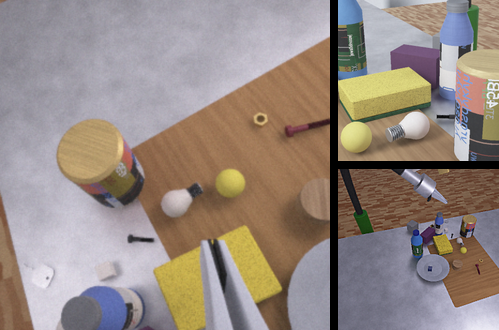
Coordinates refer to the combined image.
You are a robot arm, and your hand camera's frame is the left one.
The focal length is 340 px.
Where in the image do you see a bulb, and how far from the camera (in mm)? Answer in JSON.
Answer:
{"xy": [180, 199], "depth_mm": 391}

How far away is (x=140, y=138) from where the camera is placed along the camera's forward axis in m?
0.464

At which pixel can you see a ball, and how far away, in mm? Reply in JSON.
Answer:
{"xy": [229, 183], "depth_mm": 386}

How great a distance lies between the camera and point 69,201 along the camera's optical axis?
1.466 ft

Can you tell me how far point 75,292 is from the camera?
1.319ft

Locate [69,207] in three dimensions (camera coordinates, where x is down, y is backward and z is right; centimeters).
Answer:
(5.7, -44.3, -12.8)

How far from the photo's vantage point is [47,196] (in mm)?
454

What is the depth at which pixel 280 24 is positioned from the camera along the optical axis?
0.495 meters

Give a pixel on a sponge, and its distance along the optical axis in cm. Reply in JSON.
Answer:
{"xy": [187, 281], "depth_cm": 35.3}

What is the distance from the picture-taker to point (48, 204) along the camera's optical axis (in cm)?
45.0

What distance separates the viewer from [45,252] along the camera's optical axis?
0.426 m

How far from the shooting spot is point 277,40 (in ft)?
1.594

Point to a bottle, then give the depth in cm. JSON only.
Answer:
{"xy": [103, 313], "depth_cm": 27.4}

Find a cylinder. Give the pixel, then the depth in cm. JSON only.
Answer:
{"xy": [320, 202], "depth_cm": 36.8}

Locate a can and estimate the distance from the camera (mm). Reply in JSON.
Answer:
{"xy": [100, 163], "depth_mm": 335}
